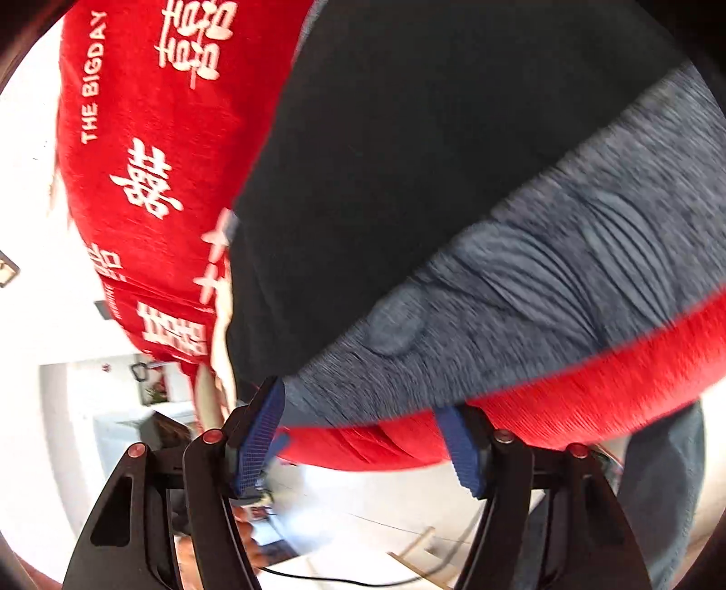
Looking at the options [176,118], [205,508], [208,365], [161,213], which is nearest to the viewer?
[205,508]

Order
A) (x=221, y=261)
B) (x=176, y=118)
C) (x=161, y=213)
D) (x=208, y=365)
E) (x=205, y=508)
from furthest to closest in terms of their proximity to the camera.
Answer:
(x=208, y=365)
(x=221, y=261)
(x=161, y=213)
(x=176, y=118)
(x=205, y=508)

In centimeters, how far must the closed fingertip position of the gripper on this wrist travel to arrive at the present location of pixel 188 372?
149.9

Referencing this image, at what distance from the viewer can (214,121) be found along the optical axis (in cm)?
35.6

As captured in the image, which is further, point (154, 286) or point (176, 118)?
point (154, 286)

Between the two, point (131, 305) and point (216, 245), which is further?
point (131, 305)

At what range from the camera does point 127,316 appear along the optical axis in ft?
2.87

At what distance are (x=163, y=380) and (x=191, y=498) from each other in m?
2.92

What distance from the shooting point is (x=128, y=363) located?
6.354 feet

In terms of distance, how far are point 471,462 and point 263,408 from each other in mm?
69

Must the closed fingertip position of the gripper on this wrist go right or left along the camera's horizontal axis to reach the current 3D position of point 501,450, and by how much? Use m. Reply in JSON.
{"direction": "right", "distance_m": 0.038}

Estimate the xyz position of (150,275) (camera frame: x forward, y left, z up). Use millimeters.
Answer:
(691, 644, 109)

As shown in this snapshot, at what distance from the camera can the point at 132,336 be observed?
100.9cm

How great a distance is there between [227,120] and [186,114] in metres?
0.09

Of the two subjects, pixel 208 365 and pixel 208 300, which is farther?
pixel 208 365

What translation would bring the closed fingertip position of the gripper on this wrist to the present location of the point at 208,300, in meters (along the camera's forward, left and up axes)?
(0.699, 0.495, 0.069)

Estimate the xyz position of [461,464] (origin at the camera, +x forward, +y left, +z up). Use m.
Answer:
(0.075, -0.033, -0.049)

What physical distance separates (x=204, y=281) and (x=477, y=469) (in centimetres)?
84.7

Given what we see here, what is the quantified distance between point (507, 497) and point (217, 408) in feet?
4.42

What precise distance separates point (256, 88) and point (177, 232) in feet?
1.31

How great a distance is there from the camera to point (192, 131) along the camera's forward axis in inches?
14.33

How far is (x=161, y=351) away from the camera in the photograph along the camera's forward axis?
113.9 centimetres

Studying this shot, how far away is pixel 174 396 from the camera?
2302 millimetres

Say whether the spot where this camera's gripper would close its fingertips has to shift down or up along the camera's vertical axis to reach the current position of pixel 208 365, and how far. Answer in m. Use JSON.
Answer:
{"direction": "down", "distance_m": 0.230}

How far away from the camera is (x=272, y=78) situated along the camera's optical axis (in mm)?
318

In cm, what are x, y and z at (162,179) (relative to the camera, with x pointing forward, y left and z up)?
(43.4, 41.1, 27.5)

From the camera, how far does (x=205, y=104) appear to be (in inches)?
12.74
